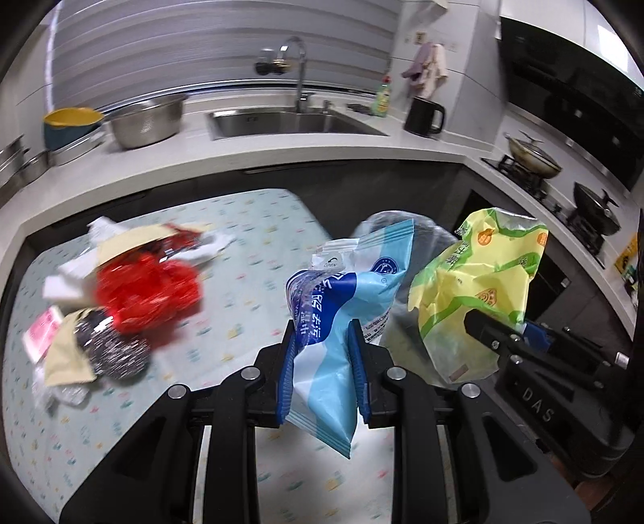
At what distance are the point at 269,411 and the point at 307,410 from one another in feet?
0.10

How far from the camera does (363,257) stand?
135 millimetres

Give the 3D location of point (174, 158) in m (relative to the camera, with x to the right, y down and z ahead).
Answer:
(-0.323, -0.226, 0.437)

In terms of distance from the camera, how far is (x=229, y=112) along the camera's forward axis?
0.80 metres

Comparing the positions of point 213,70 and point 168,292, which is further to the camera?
point 213,70

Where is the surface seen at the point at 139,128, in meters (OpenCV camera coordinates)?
(-0.476, -0.346, 0.441)

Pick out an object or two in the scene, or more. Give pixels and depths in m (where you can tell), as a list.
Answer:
- yellow bag (475,290): 0.153 m
- bin (387,220)
- floral table (258,250): 0.364 m

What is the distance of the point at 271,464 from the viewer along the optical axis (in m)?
0.17

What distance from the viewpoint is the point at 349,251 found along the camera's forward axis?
0.14 metres

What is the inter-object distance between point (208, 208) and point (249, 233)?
0.12 m

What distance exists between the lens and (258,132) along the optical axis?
89.4 cm

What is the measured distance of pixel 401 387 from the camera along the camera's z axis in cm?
6.8

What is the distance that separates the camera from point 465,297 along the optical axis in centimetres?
15.3

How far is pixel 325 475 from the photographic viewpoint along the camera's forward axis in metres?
0.17

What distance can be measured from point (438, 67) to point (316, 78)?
57.6 cm

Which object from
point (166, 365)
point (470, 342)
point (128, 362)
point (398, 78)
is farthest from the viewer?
point (398, 78)

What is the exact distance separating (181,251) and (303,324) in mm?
263

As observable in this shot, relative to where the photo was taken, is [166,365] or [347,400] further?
[166,365]
